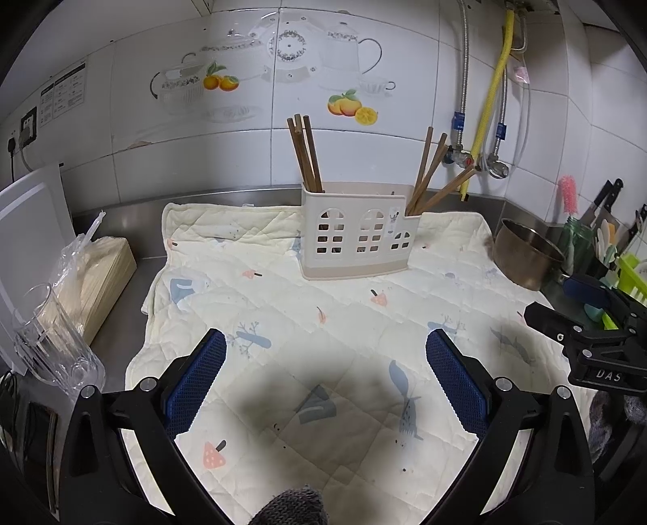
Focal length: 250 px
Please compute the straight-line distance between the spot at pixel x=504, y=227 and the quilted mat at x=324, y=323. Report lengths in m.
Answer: I get 0.427 m.
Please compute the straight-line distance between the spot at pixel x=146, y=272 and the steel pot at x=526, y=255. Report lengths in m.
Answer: I get 0.740 m.
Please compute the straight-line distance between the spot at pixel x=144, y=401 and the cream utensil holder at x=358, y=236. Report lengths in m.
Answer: I get 0.342 m.
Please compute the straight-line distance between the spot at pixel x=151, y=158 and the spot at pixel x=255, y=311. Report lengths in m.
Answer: I get 0.351 m.
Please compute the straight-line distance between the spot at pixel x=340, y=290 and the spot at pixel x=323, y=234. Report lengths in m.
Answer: I get 0.091 m.
